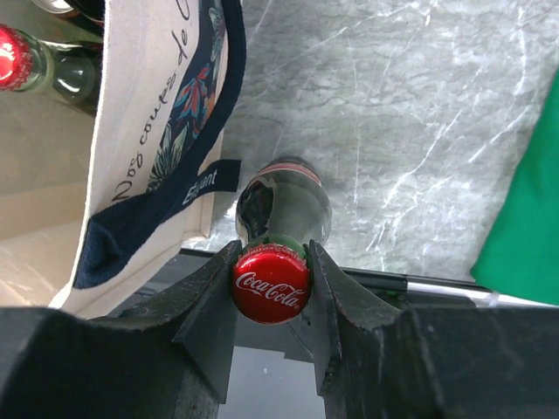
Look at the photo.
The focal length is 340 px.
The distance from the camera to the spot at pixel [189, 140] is 28.1 centimetres.
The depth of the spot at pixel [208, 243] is 41.9 centimetres.
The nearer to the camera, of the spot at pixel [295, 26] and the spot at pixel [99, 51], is the spot at pixel [99, 51].
